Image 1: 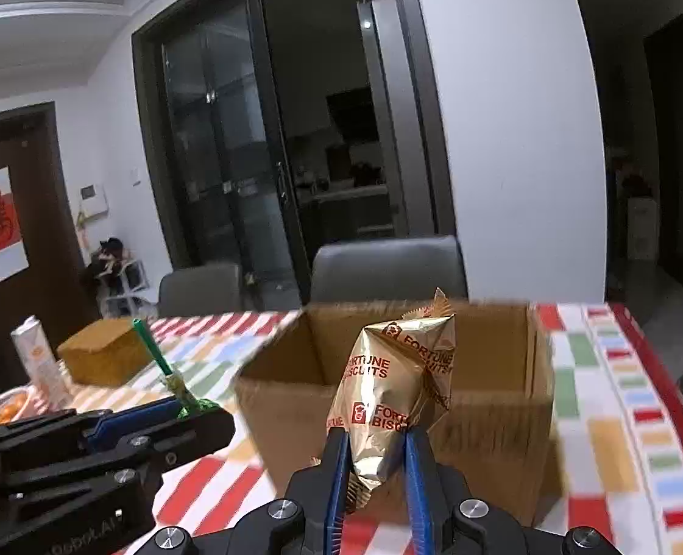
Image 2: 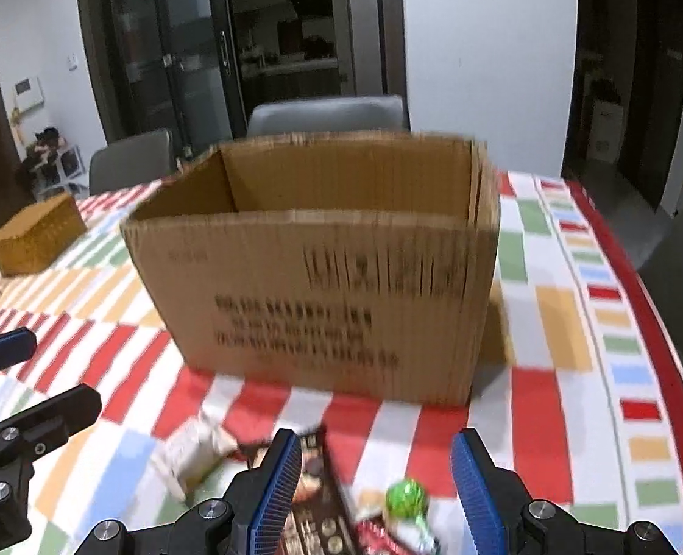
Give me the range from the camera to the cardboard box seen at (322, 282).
Approximately 0.20 m.

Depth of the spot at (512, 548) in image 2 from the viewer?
Estimated at 0.06 m.

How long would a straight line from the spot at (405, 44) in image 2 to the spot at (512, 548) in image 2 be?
1.43 m

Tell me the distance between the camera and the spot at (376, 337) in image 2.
About 0.22 m from the camera.

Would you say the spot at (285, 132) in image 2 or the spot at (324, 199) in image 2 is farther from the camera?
The farther one is the spot at (285, 132) in image 2.

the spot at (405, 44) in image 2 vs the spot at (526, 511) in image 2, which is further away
The spot at (405, 44) in image 2 lies farther out.

